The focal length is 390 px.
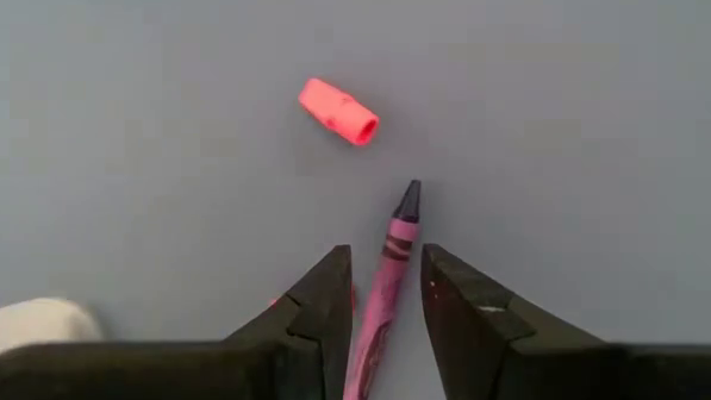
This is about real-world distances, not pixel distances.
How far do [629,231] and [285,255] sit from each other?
0.342 ft

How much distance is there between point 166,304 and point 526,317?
0.393 ft

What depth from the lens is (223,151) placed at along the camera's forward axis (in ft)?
0.42

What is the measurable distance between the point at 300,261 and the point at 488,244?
0.195ft

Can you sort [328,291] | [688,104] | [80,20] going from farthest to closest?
[80,20] > [688,104] > [328,291]

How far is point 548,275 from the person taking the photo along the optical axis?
0.384ft

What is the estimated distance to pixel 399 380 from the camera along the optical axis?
12.6 cm

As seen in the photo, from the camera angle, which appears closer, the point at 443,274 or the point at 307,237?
the point at 443,274

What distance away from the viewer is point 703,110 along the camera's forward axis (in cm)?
10.8

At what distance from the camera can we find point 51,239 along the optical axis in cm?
13.9

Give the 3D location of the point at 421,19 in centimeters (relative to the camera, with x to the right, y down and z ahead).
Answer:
(1.9, -5.4, 11.5)

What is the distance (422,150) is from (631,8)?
0.07 m

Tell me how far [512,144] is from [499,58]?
0.03m

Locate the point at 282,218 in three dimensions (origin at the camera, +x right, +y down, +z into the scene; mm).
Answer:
(-24, 6, 127)

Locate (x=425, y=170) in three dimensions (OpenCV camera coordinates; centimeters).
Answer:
(2.1, -0.9, 11.9)

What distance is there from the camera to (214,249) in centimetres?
13.1

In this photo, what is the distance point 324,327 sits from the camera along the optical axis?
0.06 m

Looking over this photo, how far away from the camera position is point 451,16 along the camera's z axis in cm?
11.4

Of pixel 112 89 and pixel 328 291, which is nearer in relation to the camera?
pixel 328 291

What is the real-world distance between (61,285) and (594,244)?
0.18 meters

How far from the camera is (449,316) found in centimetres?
8.6

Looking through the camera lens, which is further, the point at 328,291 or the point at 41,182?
the point at 41,182

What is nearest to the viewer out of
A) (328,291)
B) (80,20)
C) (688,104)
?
(328,291)
